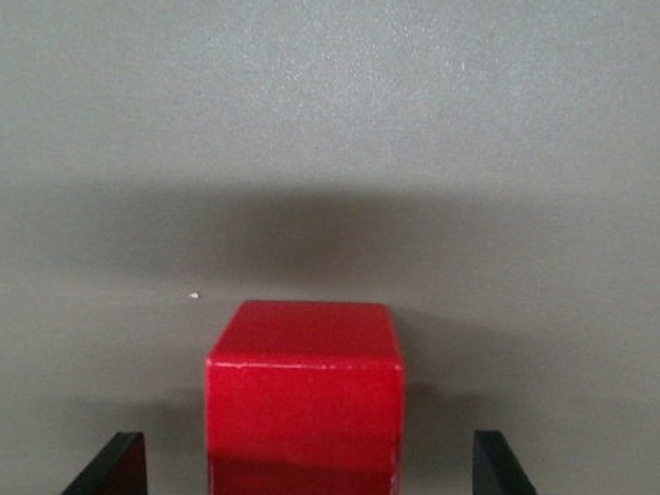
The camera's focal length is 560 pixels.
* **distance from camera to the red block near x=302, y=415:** 137 mm.
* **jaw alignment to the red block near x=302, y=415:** 0 mm to the left, 20 mm up.
